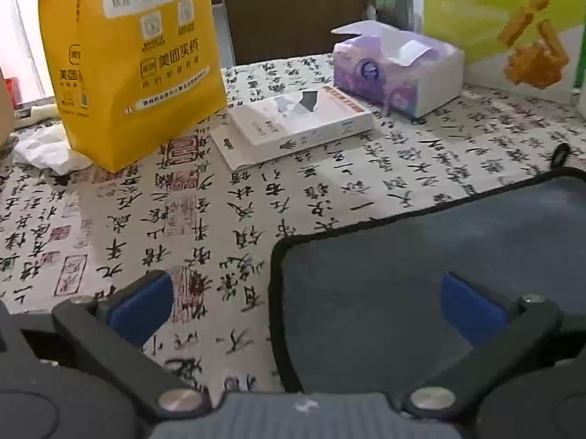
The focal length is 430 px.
**The box at (405, 71) lands on which side, left or right, if the image is flipped top-to-bottom?**
Right.

**If the image centre were the origin and the x-axis pointed right, would the box at (405, 71)'s x value be positive or negative?**
Positive.

**Which border of the frame, left or right, lies nearest the yellow bag at (129, 14)?**
Left.

**Which one would be too big for the other's tight-fitting case, the box at (405, 71) or the yellow bag at (129, 14)?**
The yellow bag.

